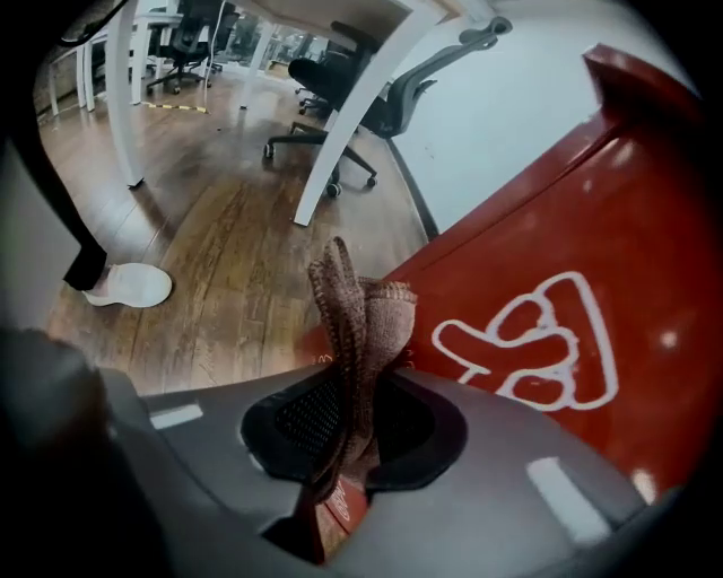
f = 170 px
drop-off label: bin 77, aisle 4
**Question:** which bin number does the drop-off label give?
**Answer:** bin 77

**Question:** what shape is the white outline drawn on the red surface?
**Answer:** a hand giving a thumbs-up

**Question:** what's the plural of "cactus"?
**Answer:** cacti (or cactuses)

**Question:** Could you work out the distance between the brown cloth at (358, 316) and the spot at pixel (254, 259)?
**Answer:** Roughly 43.0 centimetres in a straight line.

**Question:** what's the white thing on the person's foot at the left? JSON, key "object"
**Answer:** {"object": "shoe"}

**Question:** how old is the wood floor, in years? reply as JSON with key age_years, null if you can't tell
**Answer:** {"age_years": null}

